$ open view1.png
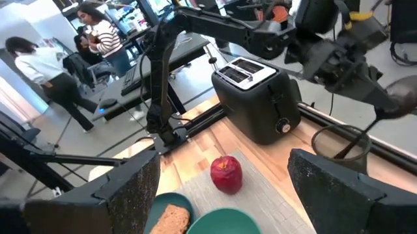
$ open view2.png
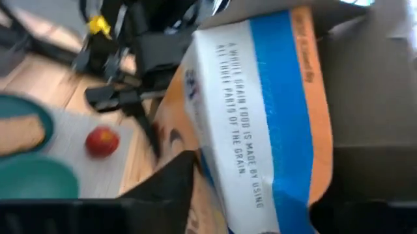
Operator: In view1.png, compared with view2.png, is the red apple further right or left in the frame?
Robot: right
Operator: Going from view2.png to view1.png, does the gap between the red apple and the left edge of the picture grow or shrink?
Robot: grow
